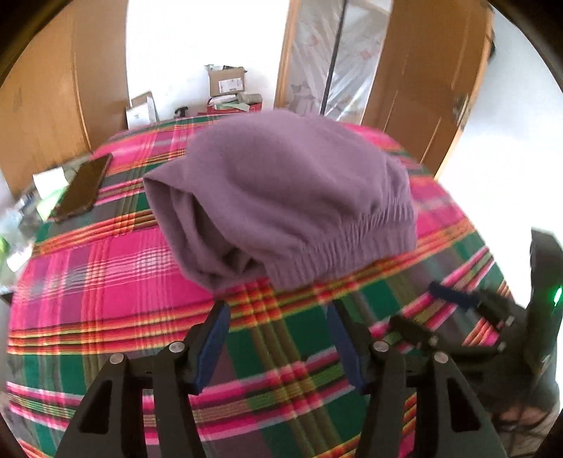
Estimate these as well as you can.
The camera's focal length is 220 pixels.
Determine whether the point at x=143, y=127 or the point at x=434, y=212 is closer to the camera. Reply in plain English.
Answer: The point at x=434, y=212 is closer.
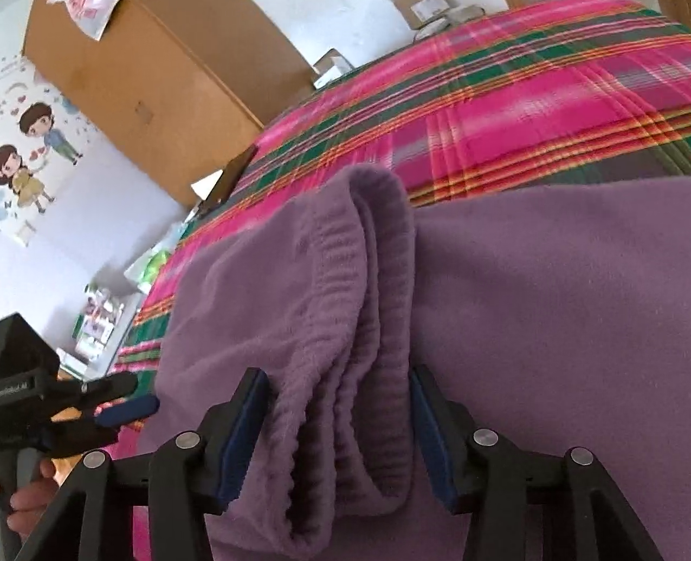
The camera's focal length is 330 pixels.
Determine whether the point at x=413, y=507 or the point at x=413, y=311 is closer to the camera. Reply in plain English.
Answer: The point at x=413, y=507 is closer.
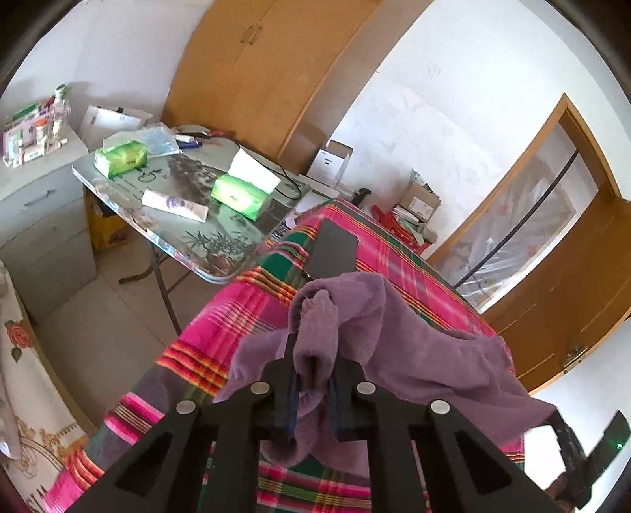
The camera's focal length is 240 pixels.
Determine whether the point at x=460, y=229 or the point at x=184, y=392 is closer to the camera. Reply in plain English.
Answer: The point at x=184, y=392 is closer.
